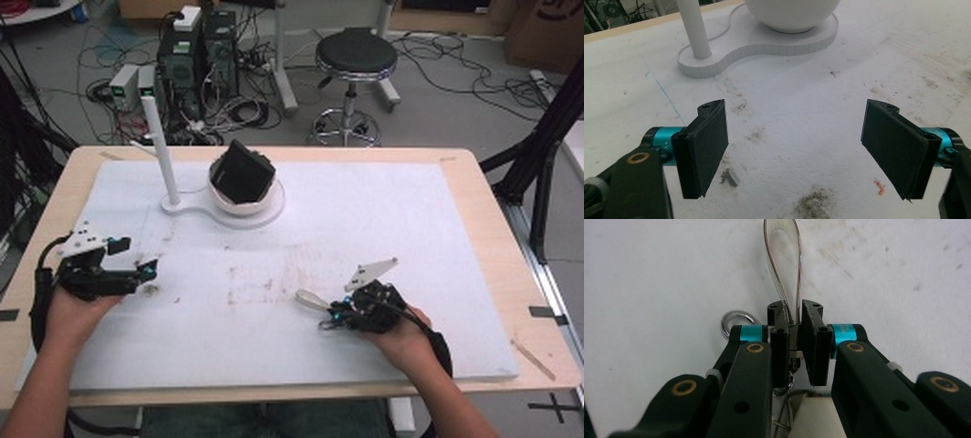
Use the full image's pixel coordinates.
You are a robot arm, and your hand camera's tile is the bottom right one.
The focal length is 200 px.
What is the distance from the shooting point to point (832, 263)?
12.6 centimetres

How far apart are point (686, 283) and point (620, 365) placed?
0.06 m

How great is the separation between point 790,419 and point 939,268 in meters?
0.13

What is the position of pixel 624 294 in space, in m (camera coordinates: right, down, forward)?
(-0.097, -0.022, 0.125)

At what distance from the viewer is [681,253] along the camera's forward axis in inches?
5.25

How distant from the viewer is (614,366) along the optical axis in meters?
0.11

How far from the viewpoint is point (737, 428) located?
0.147 ft

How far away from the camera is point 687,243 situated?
0.446 feet

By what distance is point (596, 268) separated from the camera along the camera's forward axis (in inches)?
5.23

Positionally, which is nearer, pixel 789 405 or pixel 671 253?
pixel 789 405

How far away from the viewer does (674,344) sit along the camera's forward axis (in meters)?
0.11

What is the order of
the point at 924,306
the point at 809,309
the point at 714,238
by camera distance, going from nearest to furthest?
the point at 809,309 < the point at 924,306 < the point at 714,238

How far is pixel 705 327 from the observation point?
116 millimetres

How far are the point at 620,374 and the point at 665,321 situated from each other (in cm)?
3.8

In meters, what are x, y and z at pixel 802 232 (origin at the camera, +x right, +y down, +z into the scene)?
(0.017, -0.066, 0.135)

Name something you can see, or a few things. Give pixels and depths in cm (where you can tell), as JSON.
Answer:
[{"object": "white table", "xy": [652, 274], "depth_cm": 12.9}, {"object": "small metal ring", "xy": [736, 319]}]

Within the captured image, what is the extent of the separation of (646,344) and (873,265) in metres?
0.14

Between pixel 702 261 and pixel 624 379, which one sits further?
pixel 702 261
